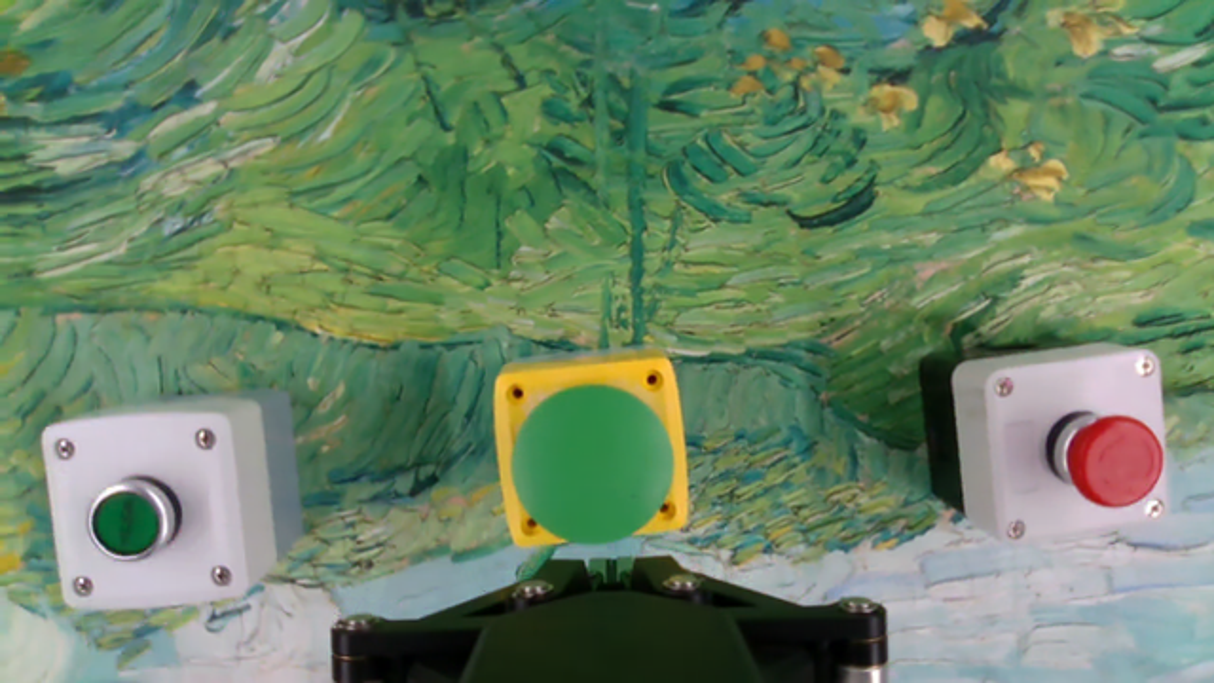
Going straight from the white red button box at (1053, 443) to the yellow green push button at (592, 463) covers 18 centimeters.
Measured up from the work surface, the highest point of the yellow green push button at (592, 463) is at 8 centimeters.
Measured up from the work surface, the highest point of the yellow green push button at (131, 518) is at 8 centimeters.
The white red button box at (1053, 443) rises 9 centimeters from the work surface.
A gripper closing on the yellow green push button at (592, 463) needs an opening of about 6 centimeters.
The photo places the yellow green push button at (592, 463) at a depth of 32 centimeters.
